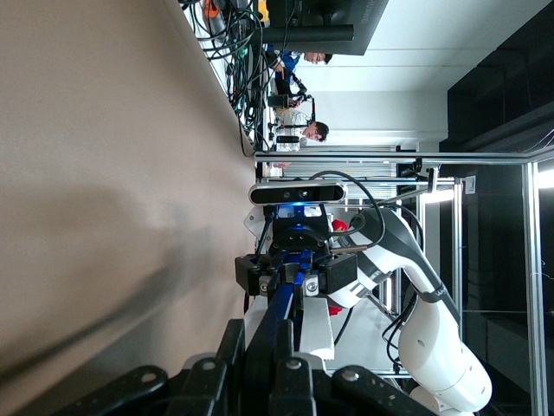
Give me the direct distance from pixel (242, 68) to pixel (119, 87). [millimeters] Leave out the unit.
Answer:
607
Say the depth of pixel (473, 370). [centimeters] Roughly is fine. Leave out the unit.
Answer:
59
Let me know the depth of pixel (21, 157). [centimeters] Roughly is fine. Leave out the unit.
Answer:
21
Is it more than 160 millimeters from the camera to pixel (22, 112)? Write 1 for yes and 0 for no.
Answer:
1
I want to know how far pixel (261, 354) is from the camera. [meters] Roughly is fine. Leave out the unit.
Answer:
0.14
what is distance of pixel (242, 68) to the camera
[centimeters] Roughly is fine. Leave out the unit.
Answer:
88
